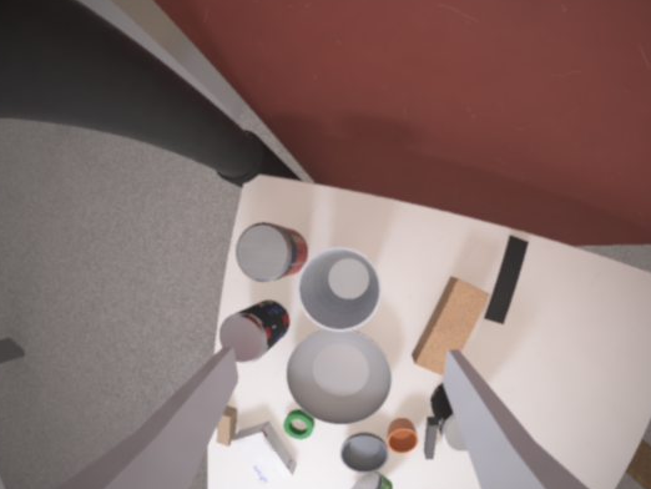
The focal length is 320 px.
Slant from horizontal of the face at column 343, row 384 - 0 degrees
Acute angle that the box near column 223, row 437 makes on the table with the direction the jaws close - 79 degrees
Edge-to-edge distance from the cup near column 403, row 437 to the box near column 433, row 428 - 2 centimetres
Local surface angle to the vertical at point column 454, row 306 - 89 degrees
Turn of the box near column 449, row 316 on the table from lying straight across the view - 65 degrees
